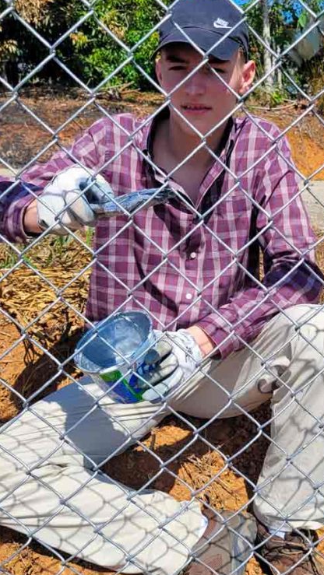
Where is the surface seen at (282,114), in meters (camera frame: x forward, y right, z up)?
(7.47, 1.43, 2.05)

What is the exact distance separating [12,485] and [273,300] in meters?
0.95

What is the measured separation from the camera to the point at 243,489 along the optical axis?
2112mm

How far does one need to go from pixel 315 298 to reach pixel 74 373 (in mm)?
1163

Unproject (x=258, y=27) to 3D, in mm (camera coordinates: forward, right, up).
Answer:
(8584, 1317, 3524)

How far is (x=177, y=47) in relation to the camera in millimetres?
1643

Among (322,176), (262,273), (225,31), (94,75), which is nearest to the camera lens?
(225,31)

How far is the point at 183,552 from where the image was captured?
1.78 m

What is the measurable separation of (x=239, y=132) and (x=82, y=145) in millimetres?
497

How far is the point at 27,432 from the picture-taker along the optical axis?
2.00 meters

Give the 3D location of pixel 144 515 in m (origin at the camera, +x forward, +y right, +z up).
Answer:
(1.84, -0.05, -0.67)

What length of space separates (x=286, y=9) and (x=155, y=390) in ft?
26.4

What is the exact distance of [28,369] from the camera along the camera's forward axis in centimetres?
256

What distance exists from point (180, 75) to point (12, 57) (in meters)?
7.24

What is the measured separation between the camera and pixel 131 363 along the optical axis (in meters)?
1.40

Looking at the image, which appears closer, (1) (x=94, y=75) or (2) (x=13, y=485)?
(2) (x=13, y=485)

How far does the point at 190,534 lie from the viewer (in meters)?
1.84

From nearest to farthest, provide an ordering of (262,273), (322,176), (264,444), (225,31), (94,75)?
(225,31)
(264,444)
(262,273)
(322,176)
(94,75)

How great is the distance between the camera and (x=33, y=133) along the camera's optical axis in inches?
242

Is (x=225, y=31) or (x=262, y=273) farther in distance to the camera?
(x=262, y=273)

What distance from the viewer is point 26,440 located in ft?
6.51

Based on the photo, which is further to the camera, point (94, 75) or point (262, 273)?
point (94, 75)

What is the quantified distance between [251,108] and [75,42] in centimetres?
237
